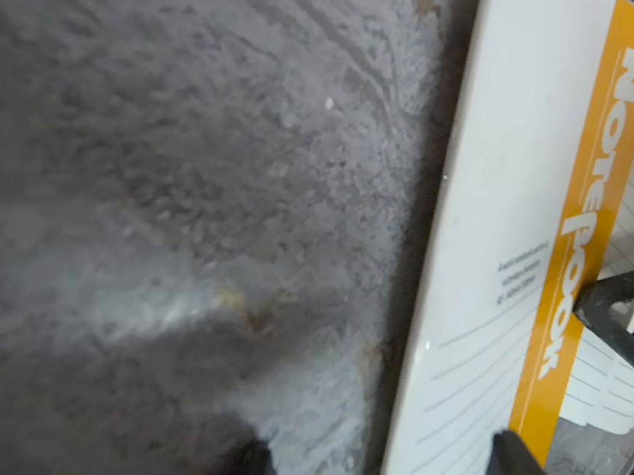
larger camera distance the spot at column 465, row 106 or the spot at column 253, row 219 - the spot at column 465, row 106
the spot at column 302, row 237 depth - 3.6 in
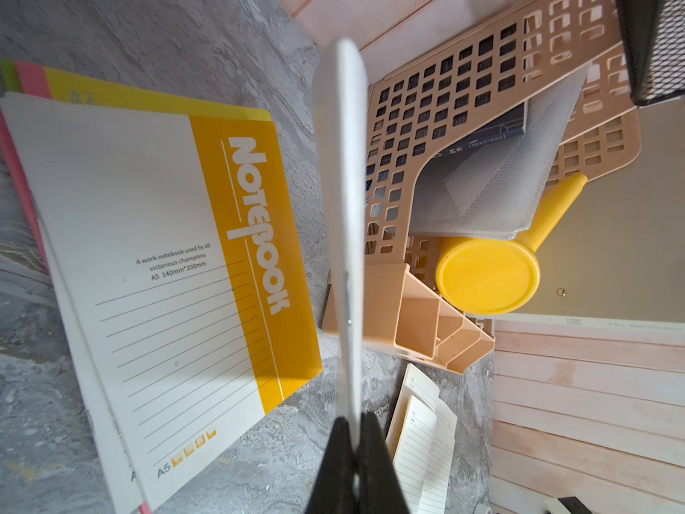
larger camera distance the spot at column 522, row 266 or the spot at column 147, row 151 - the spot at column 522, row 266
the spot at column 277, row 297 depth - 9.7 in
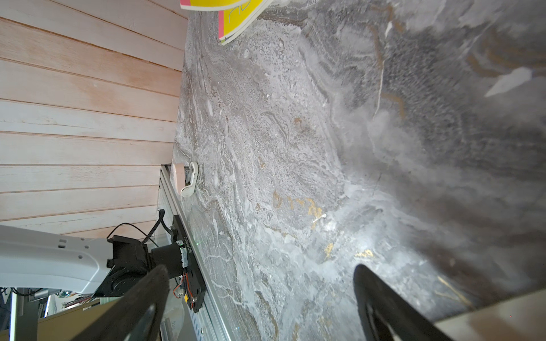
larger camera distance the spot at column 222, row 322 or the spot at column 399, row 16 - the spot at column 222, row 322
the spot at column 459, row 121 depth - 3.6 in
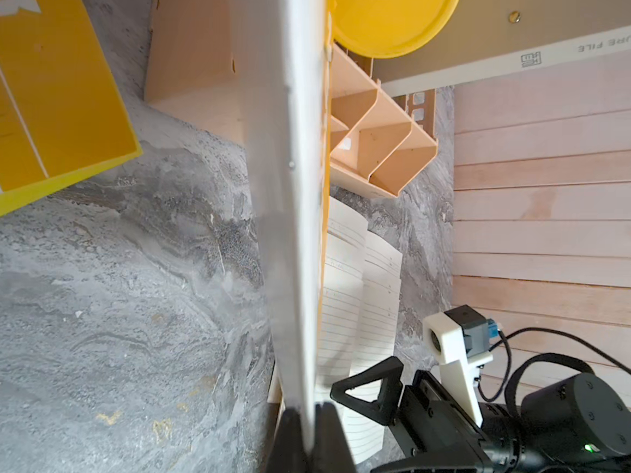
larger camera distance the spot at column 423, row 305 or the spot at column 356, row 402 - the spot at column 423, row 305
the spot at column 520, row 313 depth - 31.0 in
